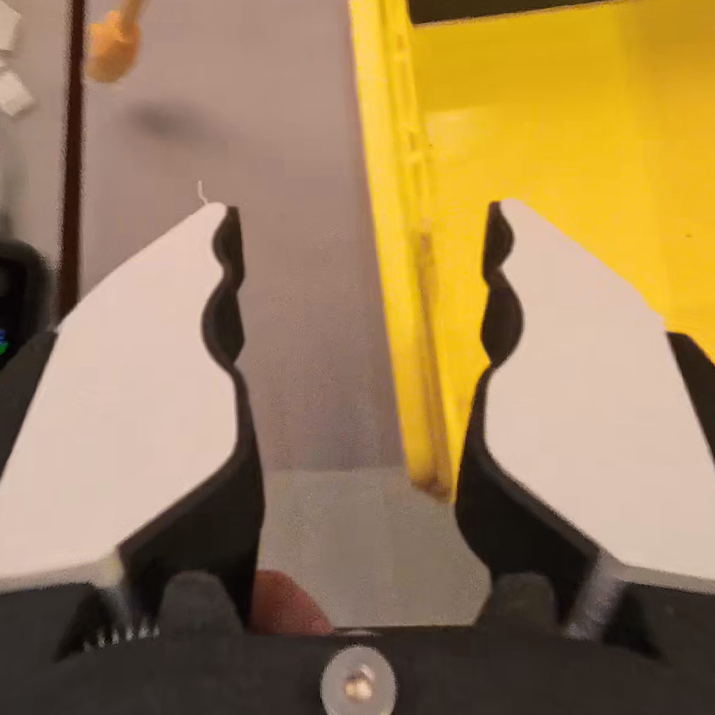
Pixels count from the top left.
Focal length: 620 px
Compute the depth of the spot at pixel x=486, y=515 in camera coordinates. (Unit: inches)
Around 3 in.
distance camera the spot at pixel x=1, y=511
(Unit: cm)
The depth is 7 cm.
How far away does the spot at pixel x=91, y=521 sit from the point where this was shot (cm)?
Approximately 7 cm.
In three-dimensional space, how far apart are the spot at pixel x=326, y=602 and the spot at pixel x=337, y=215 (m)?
Approximately 0.12 m.
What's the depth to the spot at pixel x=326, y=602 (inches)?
Estimated at 8 in.
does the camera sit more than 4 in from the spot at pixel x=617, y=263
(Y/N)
Y
